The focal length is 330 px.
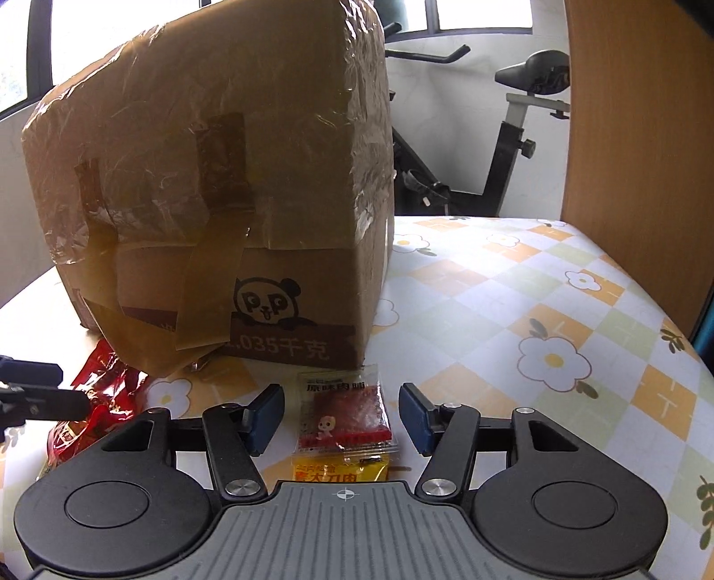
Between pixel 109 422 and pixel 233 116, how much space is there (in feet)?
0.605

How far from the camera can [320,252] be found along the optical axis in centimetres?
16.1

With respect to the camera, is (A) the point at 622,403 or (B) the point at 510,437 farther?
(A) the point at 622,403

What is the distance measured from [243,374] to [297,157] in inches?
5.51

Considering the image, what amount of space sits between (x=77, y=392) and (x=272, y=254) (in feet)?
0.450

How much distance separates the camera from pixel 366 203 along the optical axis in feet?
0.565

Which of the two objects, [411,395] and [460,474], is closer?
[460,474]

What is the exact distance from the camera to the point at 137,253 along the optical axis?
0.601 ft

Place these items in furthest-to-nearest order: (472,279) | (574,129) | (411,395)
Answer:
(574,129), (472,279), (411,395)

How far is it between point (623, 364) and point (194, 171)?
299mm

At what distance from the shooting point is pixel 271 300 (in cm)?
18.4

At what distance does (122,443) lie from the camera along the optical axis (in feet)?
0.221

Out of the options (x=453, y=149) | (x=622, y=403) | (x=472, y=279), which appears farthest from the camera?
(x=453, y=149)

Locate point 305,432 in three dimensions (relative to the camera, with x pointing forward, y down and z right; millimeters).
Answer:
(158, 61, -19)

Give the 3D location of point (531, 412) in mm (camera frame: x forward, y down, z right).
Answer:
(82, 30, 55)

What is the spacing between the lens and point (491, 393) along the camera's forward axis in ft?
0.582

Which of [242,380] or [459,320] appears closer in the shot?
[242,380]

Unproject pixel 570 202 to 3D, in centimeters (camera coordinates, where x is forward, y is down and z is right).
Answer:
(43.7, -17.8, 37.5)

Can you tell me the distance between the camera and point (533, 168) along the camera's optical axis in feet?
3.052

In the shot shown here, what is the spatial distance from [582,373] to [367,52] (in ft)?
0.772

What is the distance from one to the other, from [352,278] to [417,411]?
82 millimetres

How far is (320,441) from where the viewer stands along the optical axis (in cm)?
15.1

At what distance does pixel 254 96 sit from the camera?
0.121 metres
